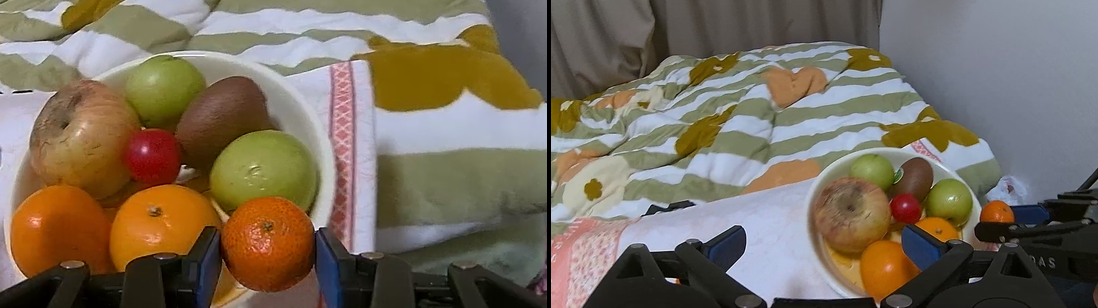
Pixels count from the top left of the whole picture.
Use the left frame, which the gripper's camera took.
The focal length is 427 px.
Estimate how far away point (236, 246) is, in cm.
13.4
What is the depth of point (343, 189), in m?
0.251
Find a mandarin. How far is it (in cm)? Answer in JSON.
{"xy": [268, 245], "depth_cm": 13.1}
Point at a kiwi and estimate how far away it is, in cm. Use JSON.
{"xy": [225, 120], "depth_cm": 23.6}
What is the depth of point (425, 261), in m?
0.438
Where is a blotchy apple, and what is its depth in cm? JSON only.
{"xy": [80, 137], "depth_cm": 21.6}
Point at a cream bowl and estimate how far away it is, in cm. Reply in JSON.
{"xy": [319, 134], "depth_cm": 24.1}
